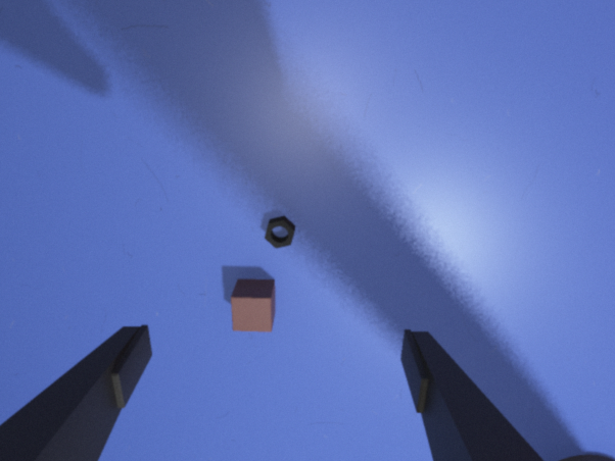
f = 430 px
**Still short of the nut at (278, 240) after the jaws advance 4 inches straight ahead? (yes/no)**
yes

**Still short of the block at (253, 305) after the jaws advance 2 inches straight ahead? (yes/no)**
yes

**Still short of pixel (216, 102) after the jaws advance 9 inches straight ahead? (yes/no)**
no

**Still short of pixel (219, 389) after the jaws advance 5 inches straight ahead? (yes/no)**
yes

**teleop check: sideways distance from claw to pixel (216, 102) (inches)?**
From here, 1.9 inches left.

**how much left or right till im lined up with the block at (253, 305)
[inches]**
1.1 inches left, roughly.

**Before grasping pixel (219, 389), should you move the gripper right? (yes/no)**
no

